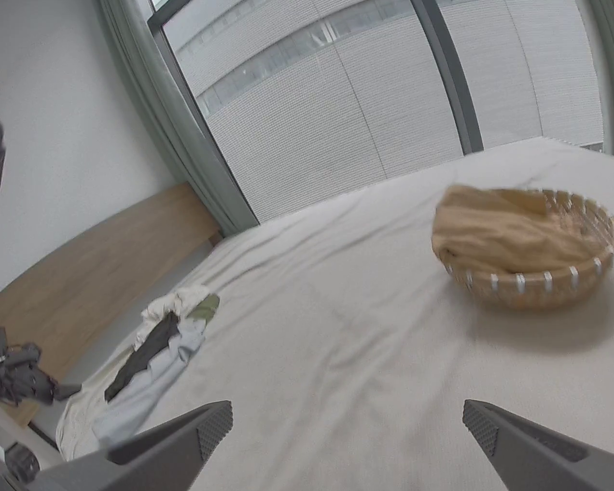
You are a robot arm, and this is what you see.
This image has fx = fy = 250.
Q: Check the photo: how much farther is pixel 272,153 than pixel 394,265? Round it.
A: 101 cm
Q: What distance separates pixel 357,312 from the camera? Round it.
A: 41 cm
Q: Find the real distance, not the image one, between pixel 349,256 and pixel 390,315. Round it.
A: 27 cm
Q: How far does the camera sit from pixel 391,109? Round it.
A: 121 cm
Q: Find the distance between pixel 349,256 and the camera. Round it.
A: 62 cm
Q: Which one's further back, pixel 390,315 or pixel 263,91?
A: pixel 263,91
